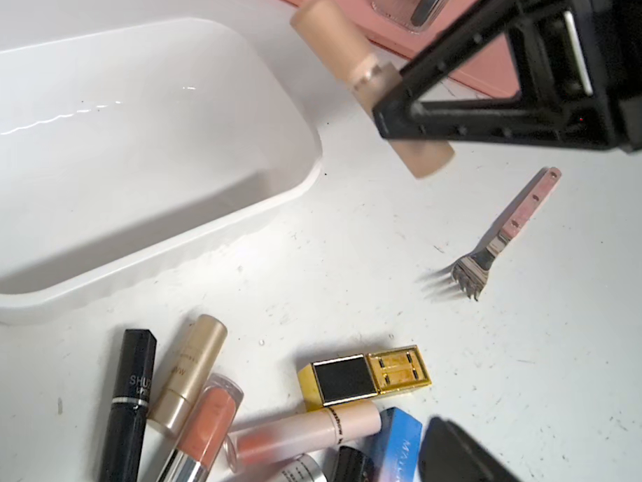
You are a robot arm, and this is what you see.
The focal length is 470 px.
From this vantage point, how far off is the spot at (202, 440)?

~25.8 cm

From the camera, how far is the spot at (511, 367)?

~39.0 cm

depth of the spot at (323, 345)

~33.4 cm

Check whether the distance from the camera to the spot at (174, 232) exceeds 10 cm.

Yes

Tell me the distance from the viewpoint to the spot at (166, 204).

~32.5 cm

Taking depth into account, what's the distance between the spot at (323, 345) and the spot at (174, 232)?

~12.2 cm

